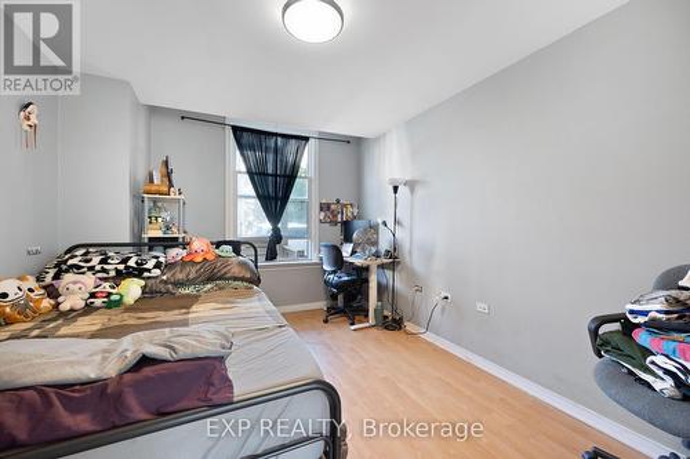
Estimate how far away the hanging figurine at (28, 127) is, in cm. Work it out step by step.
Edge pixels: (27, 101), (30, 147)
Actual size ≈ 30.1 cm
Size in pixels = √((30 - 27)² + (147 - 101)²) = 46 px
Focal length ≈ 290 px
Distance = focal length × actual size / size in pixels = 290 × 30.1 / 46 = 189.8 cm
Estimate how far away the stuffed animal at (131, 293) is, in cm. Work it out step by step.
Edge pixels: (130, 278), (130, 305)
Actual size ≈ 17.3 cm
Size in pixels = 305 - 278 = 27 px
Distance = focal length × actual size / size in pixels = 290 × 17.3 / 27 = 185.8 cm
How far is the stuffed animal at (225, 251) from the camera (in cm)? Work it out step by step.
Edge pixels: (216, 253), (236, 253)
Actual size ≈ 17.3 cm
Size in pixels = 236 - 216 = 20 px
Distance = focal length × actual size / size in pixels = 290 × 17.3 / 20 = 250.8 cm
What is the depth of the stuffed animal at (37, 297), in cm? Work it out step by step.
Edge pixels: (20, 276), (49, 312)
Actual size ≈ 25.0 cm
Size in pixels = √((49 - 20)² + (312 - 276)²) = 46 px
Distance = focal length × actual size / size in pixels = 290 × 25.0 / 46 = 157.6 cm
